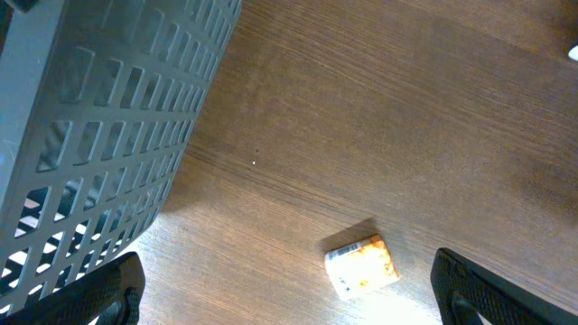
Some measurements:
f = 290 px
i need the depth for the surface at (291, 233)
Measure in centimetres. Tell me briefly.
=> I'd estimate 37.8 centimetres.
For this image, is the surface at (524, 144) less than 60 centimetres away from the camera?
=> yes
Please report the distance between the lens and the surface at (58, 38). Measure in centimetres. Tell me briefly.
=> Depth: 11.0 centimetres.
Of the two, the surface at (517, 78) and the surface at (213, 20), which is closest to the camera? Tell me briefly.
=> The nearer one is the surface at (213, 20).
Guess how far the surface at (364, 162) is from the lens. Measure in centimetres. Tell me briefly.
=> 36.2 centimetres.
